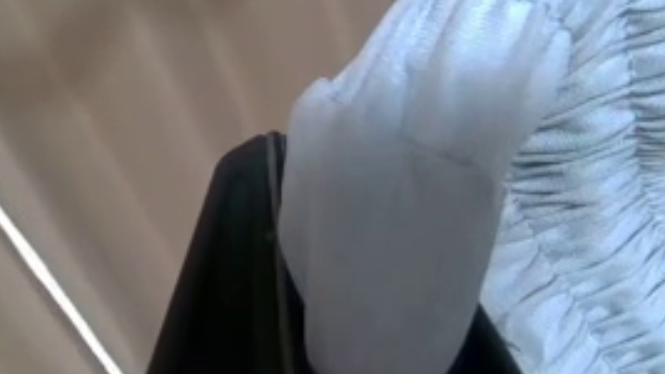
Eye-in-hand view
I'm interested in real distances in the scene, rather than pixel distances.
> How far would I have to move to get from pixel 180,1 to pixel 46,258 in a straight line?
Roughly 257 millimeters.
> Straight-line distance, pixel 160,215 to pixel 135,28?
~186 millimeters
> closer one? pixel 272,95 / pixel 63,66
The closer one is pixel 63,66.
